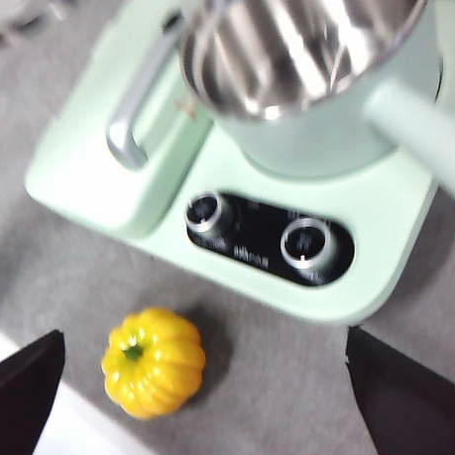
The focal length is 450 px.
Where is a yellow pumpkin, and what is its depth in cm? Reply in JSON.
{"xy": [154, 361], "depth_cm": 32.9}
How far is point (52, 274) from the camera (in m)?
0.496
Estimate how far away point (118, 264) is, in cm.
45.3
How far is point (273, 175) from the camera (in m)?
0.333
